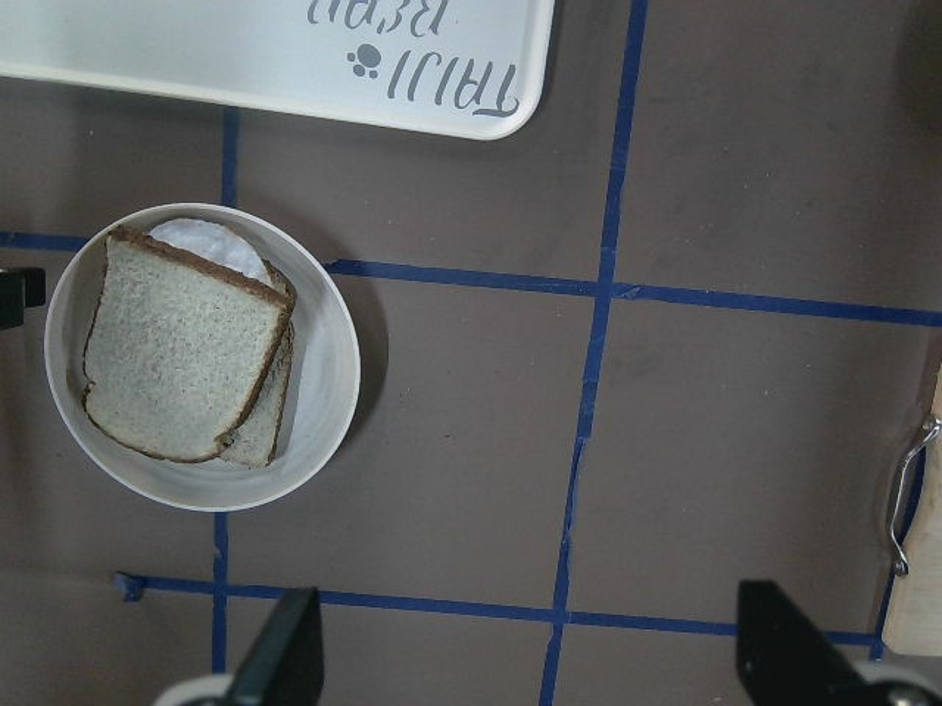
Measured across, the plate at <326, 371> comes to 20 cm.
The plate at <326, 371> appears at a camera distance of 45 cm.
